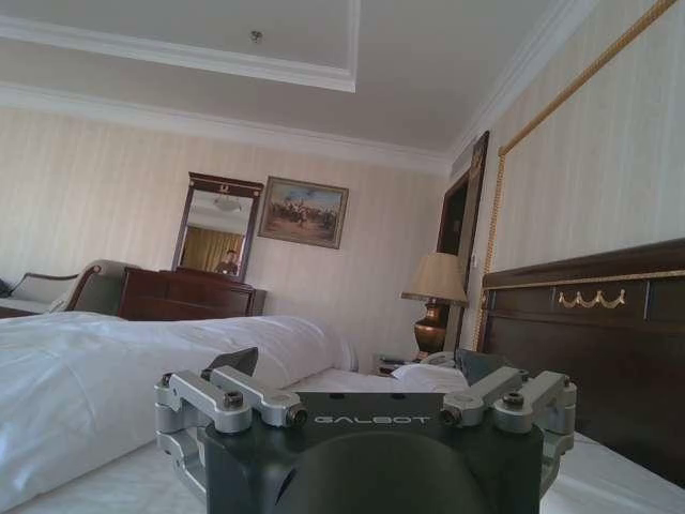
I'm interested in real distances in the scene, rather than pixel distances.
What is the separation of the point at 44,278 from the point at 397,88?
11.787 feet

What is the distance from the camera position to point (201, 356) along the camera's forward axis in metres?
1.02

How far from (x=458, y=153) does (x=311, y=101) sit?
1.38 meters

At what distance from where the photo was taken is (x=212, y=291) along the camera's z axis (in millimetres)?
3500

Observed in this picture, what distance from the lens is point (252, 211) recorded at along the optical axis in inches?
156.81

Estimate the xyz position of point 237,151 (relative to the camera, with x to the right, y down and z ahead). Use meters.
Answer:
(-0.975, -1.055, 4.079)

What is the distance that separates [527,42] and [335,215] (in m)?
2.17

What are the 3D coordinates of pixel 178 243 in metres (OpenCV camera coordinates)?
(-1.502, -0.154, 3.956)

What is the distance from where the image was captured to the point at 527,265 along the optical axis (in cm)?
187.7

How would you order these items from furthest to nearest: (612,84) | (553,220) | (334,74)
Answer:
(334,74) → (553,220) → (612,84)

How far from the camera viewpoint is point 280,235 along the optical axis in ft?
13.08

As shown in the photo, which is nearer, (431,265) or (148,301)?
(431,265)

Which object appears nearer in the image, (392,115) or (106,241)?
(392,115)

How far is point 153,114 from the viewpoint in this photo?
412.6cm

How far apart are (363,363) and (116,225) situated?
8.865ft

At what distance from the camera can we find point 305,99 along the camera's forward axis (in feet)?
11.12

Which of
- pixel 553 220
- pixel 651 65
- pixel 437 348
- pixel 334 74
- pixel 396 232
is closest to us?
pixel 651 65

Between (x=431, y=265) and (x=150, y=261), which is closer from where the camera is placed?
(x=431, y=265)

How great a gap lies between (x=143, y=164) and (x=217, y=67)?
145.9 centimetres

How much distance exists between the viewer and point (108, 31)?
3.07m

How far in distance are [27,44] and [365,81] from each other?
2.66 meters

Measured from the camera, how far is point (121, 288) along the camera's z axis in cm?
365.0

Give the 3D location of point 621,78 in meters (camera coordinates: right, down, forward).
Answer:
(0.945, -0.604, 1.384)
